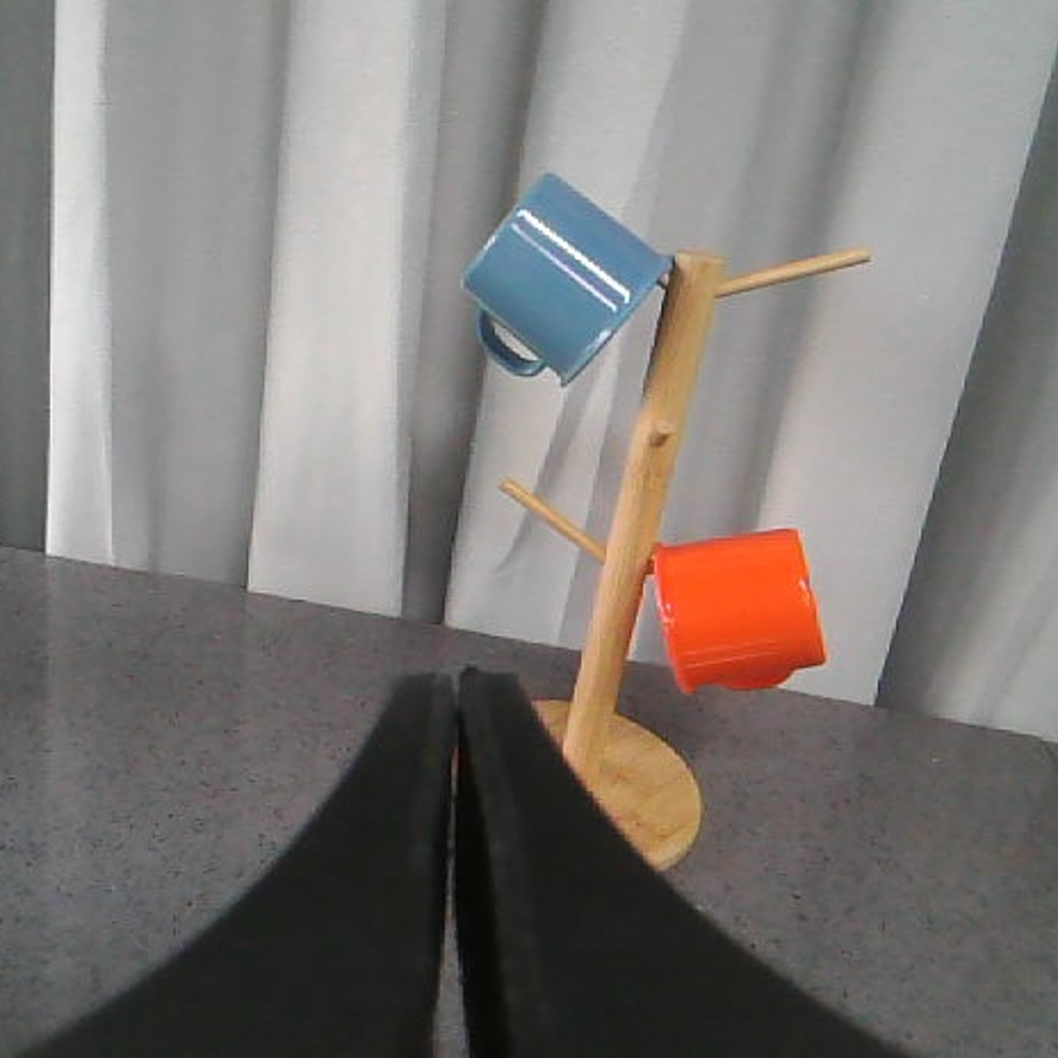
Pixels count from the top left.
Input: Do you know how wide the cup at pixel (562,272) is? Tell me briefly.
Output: For the cup at pixel (562,272), the width is 0.07 m.
